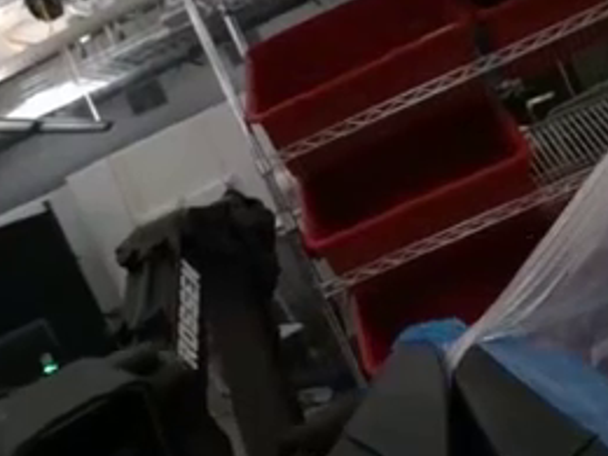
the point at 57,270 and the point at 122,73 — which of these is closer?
the point at 57,270

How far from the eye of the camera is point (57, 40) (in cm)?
509.0

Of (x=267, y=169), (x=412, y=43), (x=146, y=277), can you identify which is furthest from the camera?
(x=267, y=169)

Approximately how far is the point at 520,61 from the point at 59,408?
1.72m

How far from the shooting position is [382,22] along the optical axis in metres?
1.99

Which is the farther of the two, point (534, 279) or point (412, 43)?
point (412, 43)

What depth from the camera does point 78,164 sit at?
17.597ft

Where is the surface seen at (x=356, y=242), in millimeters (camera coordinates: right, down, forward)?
(135, 36, 1880)

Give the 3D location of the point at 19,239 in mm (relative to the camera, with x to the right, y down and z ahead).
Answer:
(-1603, 71, 4507)

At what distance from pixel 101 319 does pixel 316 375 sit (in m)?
2.02

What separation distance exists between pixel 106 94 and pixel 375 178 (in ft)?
12.66

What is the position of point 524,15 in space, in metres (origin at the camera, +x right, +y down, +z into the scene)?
(0.522, -0.501, 1.751)

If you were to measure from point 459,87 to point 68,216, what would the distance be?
3.69m

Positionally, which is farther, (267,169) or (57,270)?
(57,270)

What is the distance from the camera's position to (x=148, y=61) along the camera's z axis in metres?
5.31

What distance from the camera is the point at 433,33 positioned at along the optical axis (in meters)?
1.79

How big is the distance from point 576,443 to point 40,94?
5527mm

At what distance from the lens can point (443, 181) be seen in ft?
6.38

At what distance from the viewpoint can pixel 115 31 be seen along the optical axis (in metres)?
5.18

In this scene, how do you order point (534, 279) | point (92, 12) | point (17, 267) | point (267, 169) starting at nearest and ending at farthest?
point (534, 279) → point (267, 169) → point (17, 267) → point (92, 12)

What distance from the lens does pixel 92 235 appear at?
4977 mm

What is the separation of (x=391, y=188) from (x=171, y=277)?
1.55m

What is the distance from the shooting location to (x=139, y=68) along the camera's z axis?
17.407 feet
